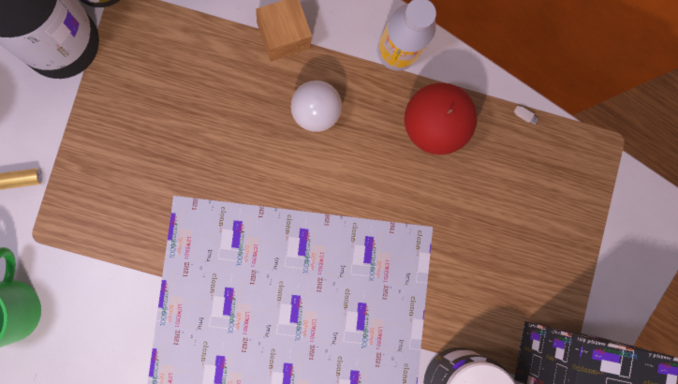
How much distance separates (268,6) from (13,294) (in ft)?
1.32

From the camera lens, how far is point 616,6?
4.002 feet

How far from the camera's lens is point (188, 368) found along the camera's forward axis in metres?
0.78

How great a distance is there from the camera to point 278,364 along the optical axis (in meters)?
0.78

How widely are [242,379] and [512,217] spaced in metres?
0.36

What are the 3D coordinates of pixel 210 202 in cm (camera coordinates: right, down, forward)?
(-14.5, 1.2, 79.2)

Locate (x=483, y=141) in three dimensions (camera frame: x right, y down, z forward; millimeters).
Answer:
(169, -58, 828)

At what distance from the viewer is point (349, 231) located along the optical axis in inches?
31.66

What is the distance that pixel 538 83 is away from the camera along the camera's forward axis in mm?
1673

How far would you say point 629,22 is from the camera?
1241 mm

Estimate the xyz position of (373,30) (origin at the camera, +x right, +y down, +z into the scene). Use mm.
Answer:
(40, -190, 827)

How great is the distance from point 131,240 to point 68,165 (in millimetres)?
110

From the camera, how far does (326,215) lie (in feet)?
2.63

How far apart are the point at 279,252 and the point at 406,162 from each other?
17.9cm

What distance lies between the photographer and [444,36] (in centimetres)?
83.5

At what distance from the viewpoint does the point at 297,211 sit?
0.80m

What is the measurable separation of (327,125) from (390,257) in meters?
0.17
